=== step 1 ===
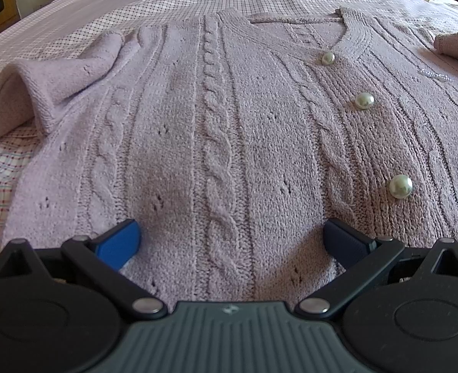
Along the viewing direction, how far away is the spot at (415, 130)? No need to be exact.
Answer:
167 millimetres
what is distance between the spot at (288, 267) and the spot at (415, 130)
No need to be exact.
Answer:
132 millimetres
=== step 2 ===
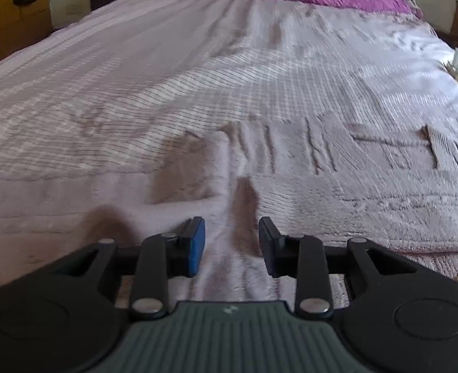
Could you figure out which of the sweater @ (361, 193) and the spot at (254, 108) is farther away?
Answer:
The spot at (254, 108)
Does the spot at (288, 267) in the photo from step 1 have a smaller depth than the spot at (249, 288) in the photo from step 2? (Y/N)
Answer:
Y
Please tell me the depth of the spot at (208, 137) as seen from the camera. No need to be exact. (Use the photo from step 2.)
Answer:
255 millimetres
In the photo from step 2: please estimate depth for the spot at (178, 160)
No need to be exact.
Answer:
251 millimetres
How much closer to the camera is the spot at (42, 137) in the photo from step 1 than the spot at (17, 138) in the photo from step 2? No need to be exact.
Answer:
106 millimetres
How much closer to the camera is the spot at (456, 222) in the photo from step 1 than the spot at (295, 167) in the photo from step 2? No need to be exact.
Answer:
142 millimetres
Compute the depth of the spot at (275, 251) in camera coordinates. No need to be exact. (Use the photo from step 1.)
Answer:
133 millimetres
